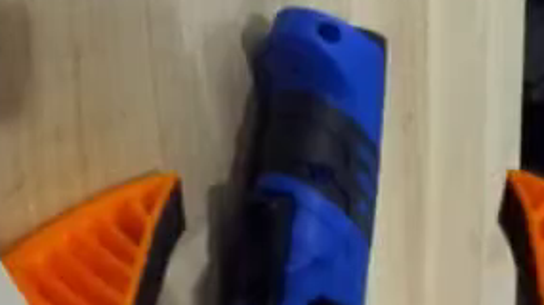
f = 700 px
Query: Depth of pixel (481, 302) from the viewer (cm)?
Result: 36.0 cm
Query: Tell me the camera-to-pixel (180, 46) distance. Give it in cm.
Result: 20.7 cm
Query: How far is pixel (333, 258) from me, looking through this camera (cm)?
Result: 19.8 cm
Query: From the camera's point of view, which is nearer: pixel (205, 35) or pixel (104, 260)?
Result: pixel (104, 260)
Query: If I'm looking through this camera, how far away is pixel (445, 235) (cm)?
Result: 32.4 cm
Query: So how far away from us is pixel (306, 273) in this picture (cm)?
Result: 19.6 cm
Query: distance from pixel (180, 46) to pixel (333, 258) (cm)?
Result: 7.6 cm
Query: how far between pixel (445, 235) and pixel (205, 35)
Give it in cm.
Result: 16.8 cm
